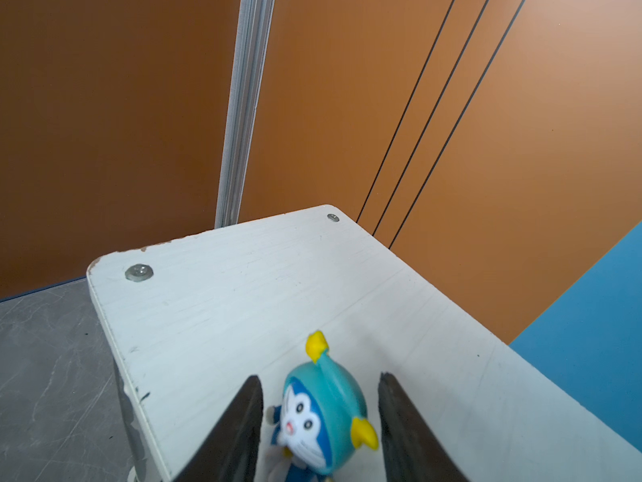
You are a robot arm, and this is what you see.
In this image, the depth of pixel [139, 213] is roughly 21.9 inches.
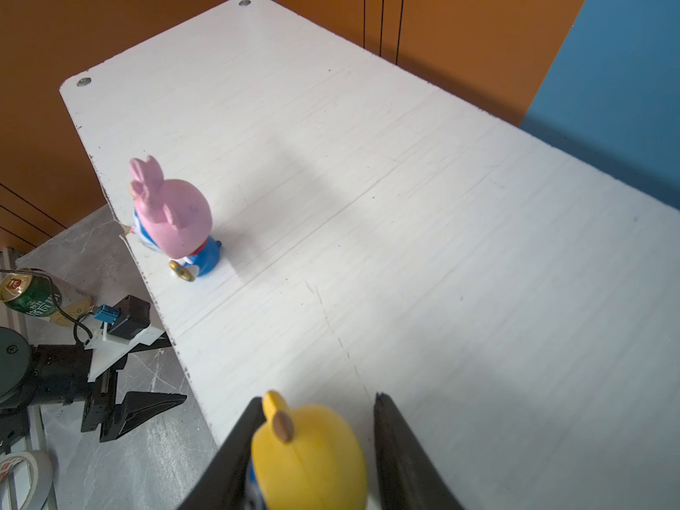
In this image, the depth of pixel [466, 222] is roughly 5.3 inches.
